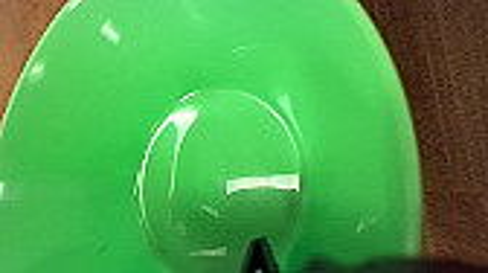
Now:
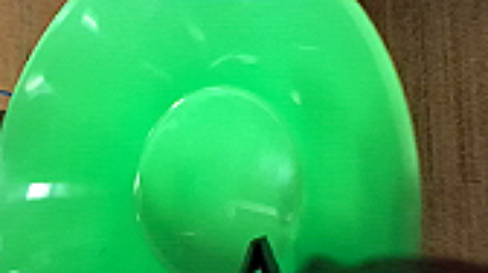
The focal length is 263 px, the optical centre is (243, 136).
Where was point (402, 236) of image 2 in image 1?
on the gripper
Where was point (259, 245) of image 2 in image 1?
on the gripper
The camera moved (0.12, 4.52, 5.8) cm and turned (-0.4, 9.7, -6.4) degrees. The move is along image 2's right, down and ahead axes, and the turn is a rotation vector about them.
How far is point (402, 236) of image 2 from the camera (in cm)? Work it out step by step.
Same point in image 1: it moves with the camera, so can't triangulate
Depth ≈ 8.2 cm
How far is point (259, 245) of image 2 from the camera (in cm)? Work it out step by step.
Same point in image 1: it moves with the camera, so can't triangulate
Depth ≈ 10.8 cm
